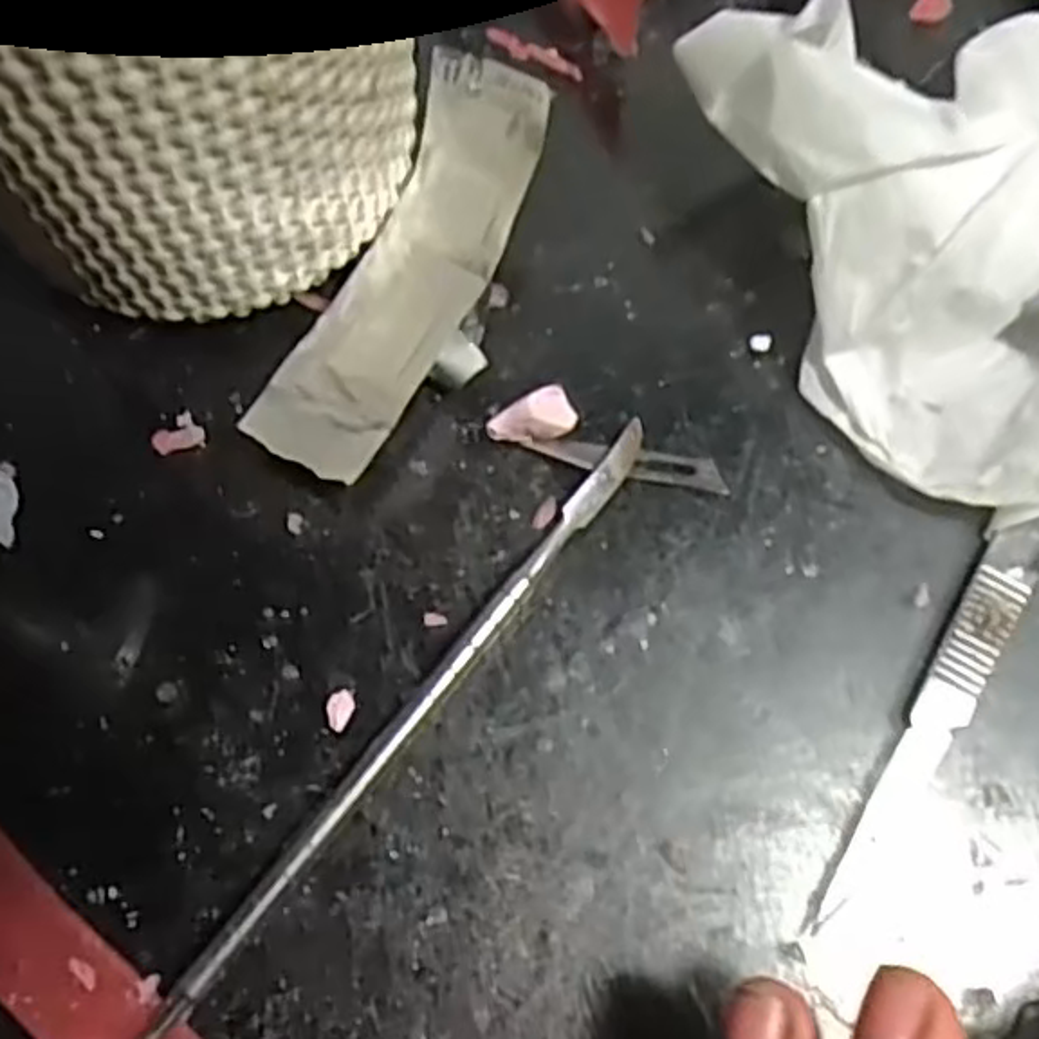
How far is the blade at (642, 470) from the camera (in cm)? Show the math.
Endpoints: (518, 444), (722, 478)
Actual span: about 4.0 cm
Apparent span = sqrt((722 - 518)^2 + (478 - 444)^2) = 207 px
Focal length: about 1040 px
Depth = focal length * actual span / apparent span = 1040 * 4.0 / 207 = 20.1 cm
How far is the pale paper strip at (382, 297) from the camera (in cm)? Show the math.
Endpoints: (514, 68), (305, 468)
Actual span: about 8.7 cm
Apparent span = sqrt((514 - 305)^2 + (468 - 68)^2) = 451 px
Depth = focal length * actual span / apparent span = 1040 * 8.7 / 451 = 20.1 cm
